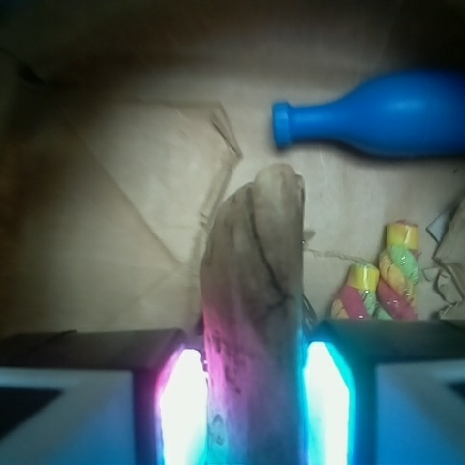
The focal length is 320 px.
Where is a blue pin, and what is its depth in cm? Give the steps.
Location: (410, 112)
Opposite edges: (415, 71), (415, 157)
Span in pixels = 157 - 71 = 86 px
Actual span ≈ 3.4 cm
Distance = focal length * actual span / span in pixels = 320 * 3.4 / 86 = 12.7 cm
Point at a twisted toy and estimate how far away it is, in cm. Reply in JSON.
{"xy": [382, 273], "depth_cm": 13.8}
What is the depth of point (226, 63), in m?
0.14
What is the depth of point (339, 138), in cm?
13.3
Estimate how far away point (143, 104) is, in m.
0.14
